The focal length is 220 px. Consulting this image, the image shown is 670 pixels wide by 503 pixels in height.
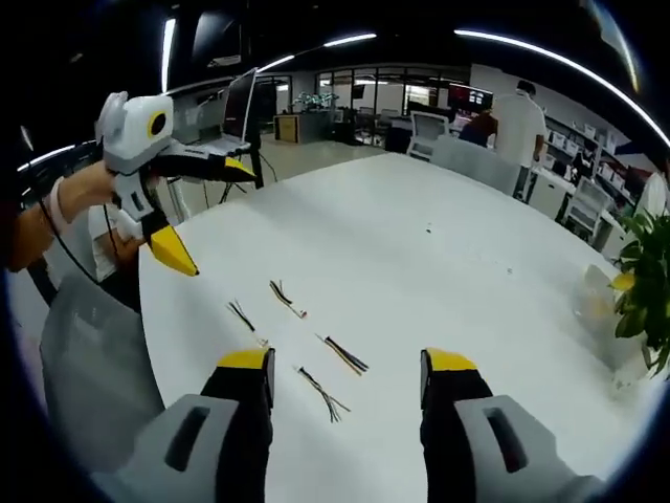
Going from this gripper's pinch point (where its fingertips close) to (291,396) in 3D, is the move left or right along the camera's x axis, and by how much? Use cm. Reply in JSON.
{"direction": "left", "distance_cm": 7.1}

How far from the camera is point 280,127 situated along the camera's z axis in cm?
449.4

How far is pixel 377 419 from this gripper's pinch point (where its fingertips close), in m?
0.148

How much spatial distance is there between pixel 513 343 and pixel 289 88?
6807 mm

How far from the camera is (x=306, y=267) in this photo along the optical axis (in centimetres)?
38.6

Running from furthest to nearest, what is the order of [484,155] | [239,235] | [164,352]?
[484,155]
[239,235]
[164,352]

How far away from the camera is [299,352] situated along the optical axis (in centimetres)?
26.2

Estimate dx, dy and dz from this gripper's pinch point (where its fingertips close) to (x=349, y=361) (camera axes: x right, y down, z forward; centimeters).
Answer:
(-0.3, 7.8, 12.8)

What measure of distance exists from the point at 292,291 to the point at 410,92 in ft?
18.883

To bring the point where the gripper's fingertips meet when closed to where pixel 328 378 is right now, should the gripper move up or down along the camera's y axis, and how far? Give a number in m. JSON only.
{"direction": "down", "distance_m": 0.094}

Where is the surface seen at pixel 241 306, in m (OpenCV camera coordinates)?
(-0.159, 0.082, 0.315)

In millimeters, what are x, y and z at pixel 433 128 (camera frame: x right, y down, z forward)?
(949, -1312, 1901)

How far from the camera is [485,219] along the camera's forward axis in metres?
0.552

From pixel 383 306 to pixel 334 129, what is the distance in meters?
5.435

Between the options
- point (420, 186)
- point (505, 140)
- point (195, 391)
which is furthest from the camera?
point (505, 140)

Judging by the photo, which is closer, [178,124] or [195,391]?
[195,391]

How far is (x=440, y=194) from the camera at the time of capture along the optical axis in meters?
0.669

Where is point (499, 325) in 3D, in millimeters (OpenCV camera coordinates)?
(257, 116, 283)

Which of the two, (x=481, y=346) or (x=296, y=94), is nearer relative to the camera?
(x=481, y=346)

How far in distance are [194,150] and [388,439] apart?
0.400 m

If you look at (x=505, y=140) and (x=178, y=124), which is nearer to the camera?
(x=505, y=140)

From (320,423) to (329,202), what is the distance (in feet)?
1.669

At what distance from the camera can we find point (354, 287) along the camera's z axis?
353 mm

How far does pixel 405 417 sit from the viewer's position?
194mm

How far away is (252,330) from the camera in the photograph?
0.283 metres

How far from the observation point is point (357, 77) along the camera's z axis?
175.31 inches
